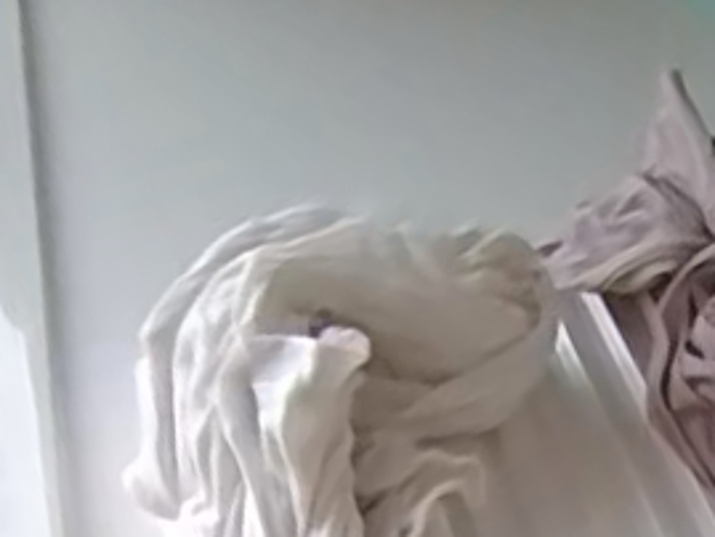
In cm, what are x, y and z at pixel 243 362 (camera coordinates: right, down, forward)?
(-3.7, 3.0, 51.2)

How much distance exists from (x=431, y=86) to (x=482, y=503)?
1.511 feet

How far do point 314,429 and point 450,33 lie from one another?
0.474 meters

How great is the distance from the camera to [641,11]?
902mm

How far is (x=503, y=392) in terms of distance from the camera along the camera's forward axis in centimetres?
57.2

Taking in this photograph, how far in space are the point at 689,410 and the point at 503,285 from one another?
85 millimetres

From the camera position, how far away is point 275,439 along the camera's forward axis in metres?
0.488

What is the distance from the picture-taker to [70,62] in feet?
3.021

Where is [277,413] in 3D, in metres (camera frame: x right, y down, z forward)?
(-0.024, 0.046, 0.496)

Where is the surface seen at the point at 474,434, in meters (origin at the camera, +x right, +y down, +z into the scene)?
(0.044, 0.062, 0.575)

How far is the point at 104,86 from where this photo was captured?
0.944 metres

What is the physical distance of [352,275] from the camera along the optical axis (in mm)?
549

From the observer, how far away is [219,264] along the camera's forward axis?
55.2 cm

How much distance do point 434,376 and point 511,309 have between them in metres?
0.038

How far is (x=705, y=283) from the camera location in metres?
0.586

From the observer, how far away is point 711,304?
0.579 meters
